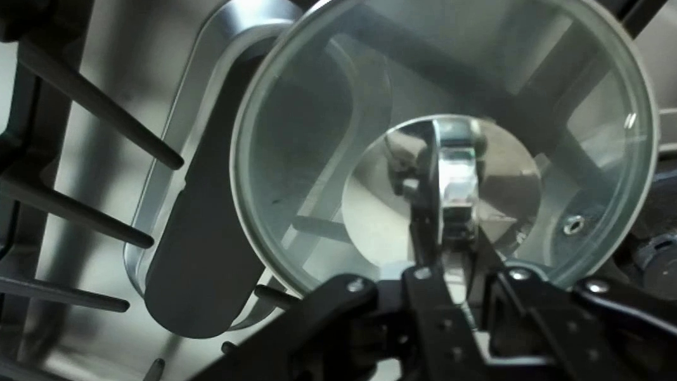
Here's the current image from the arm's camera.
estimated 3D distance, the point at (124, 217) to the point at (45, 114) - 4 inches.
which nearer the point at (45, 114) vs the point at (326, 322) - The point at (326, 322).
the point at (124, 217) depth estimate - 13 inches.
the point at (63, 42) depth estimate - 8 inches.
